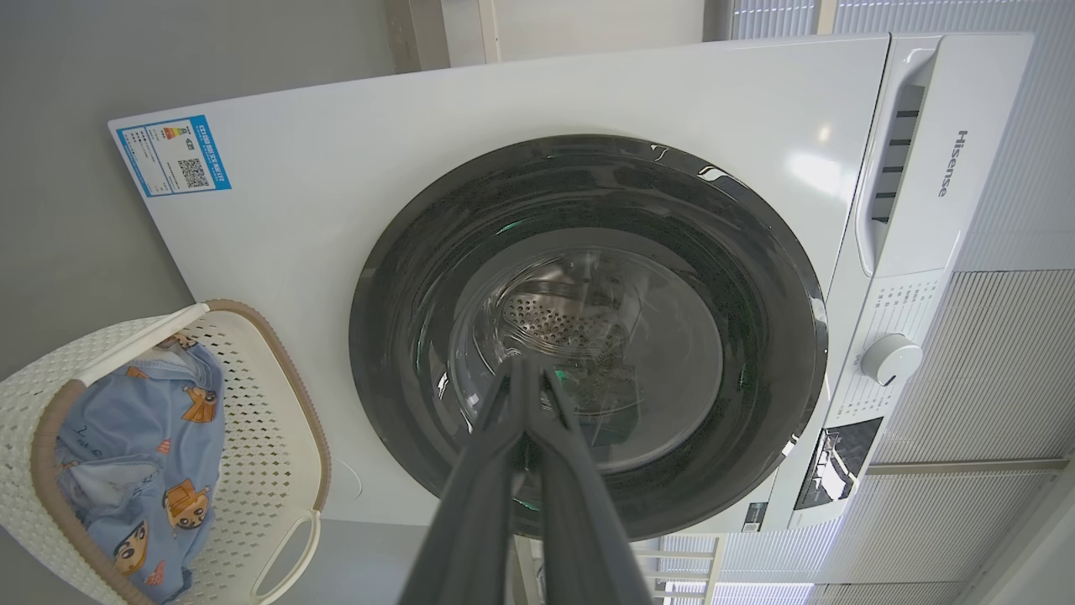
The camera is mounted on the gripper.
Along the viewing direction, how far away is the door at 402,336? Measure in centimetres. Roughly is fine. About 40 cm.
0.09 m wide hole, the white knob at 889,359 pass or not Yes.
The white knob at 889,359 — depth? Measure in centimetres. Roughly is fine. About 39 cm.
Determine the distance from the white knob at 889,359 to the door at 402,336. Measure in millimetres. About 465 mm.
